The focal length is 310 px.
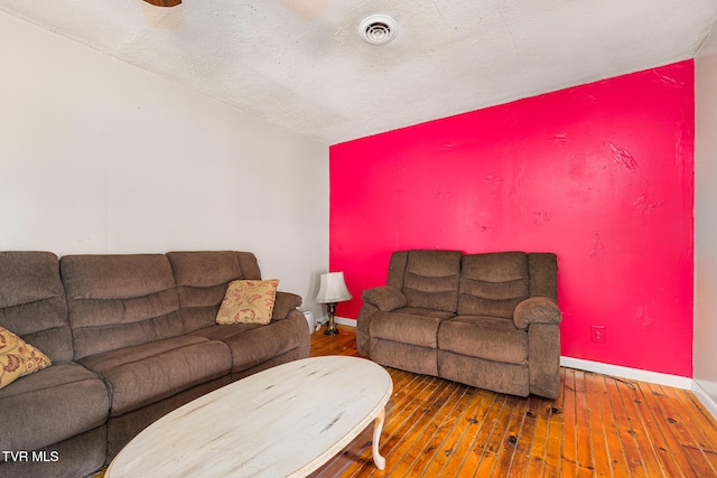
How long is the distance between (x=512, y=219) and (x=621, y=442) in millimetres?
1803

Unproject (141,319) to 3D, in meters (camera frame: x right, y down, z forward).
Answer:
(-1.45, 0.54, 2.05)

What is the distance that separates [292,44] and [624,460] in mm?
3016

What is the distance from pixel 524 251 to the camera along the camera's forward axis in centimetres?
287

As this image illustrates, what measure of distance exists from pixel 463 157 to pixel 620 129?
1242 millimetres

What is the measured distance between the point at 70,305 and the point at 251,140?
2.09 meters

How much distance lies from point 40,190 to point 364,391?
2.34m

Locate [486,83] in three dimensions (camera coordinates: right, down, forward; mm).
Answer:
(1085, -1318, 2602)

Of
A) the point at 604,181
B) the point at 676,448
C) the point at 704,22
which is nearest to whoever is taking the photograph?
the point at 676,448

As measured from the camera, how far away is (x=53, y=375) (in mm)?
1459

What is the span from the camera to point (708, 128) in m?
2.03

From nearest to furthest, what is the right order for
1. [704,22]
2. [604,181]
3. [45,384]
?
[45,384] < [704,22] < [604,181]

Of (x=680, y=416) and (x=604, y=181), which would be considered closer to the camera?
(x=680, y=416)

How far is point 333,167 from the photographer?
4207mm

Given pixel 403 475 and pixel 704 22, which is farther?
pixel 704 22

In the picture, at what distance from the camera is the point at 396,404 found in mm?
2076

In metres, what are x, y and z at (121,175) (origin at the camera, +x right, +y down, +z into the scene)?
(-1.78, -0.48, 2.31)

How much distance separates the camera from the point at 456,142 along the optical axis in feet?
10.6

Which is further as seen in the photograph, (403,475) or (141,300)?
(141,300)

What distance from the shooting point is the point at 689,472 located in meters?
1.43

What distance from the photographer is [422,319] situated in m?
2.47

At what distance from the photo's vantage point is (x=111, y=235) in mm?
2248

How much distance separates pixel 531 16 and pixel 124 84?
9.30 feet
